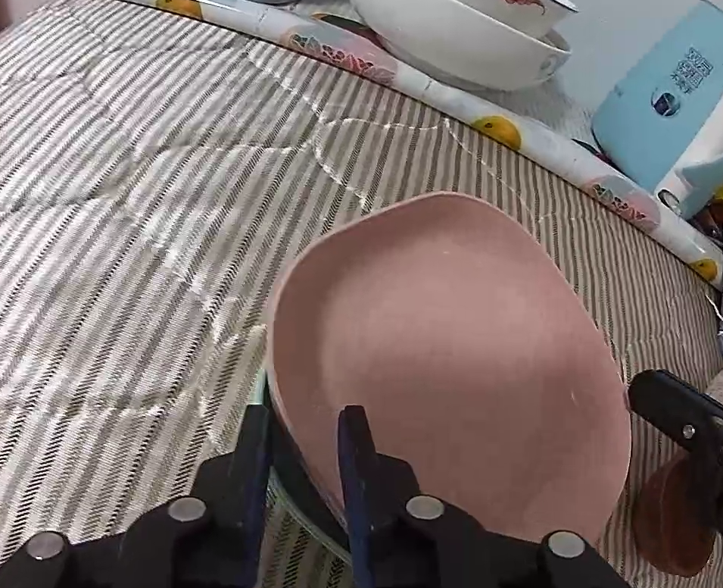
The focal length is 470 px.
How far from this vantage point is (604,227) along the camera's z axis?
32.7 cm

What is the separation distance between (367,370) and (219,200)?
111 mm

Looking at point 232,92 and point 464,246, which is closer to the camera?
point 464,246

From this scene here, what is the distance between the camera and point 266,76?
273 mm

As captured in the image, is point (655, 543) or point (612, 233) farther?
point (612, 233)

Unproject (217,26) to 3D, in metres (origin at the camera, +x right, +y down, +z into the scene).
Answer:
(-0.099, -0.197, 0.288)

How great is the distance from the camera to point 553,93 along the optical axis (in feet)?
1.418

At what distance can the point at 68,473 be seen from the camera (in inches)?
5.11

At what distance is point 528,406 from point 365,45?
25.3cm

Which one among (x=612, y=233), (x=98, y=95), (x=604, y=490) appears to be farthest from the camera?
(x=612, y=233)

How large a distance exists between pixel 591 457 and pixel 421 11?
0.268 metres

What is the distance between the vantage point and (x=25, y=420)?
0.431 ft

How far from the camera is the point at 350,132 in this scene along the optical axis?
269 millimetres

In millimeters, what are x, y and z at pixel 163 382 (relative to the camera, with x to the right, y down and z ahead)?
(-73, 33, 160)

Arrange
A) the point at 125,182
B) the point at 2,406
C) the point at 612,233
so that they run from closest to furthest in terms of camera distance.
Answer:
the point at 2,406
the point at 125,182
the point at 612,233

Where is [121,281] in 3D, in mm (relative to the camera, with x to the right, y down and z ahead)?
(-98, -5, 173)

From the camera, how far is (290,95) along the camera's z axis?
271 mm

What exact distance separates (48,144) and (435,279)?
0.666 feet

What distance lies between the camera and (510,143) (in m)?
0.314

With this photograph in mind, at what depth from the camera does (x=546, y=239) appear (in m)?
0.286

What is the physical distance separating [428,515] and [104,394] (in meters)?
0.128

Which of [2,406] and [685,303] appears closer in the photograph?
[2,406]

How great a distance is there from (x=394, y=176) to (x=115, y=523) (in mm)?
223
